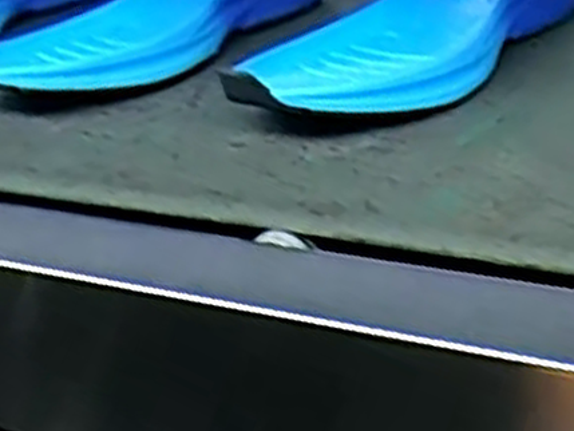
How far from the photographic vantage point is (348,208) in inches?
16.34

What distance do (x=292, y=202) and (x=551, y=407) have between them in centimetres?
41.8

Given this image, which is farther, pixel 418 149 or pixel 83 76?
pixel 83 76

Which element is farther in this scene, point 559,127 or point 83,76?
point 83,76

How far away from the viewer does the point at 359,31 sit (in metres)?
0.547

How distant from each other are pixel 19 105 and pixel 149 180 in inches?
5.64

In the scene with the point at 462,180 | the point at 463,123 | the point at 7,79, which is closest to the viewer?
the point at 462,180

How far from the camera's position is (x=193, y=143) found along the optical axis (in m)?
0.496

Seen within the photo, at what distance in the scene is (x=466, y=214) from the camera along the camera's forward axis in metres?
0.392

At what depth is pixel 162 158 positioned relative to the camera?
1.595ft

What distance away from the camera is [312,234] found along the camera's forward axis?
404 millimetres

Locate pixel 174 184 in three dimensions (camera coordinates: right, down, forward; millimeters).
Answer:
(-48, -13, 460)

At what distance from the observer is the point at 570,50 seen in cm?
53.5

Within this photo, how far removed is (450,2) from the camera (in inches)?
22.53

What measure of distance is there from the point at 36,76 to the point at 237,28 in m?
0.122

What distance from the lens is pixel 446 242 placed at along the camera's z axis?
379mm

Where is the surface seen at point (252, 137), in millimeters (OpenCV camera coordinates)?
(-15, -37, 496)

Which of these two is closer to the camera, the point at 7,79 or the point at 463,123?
the point at 463,123

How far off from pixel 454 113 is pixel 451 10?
10.8 cm

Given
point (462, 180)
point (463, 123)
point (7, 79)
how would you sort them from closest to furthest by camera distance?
point (462, 180), point (463, 123), point (7, 79)

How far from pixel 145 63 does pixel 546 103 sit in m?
0.226

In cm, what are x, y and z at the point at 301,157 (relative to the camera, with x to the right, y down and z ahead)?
(0.8, -2.6, 46.6)

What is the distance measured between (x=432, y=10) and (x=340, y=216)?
0.661ft
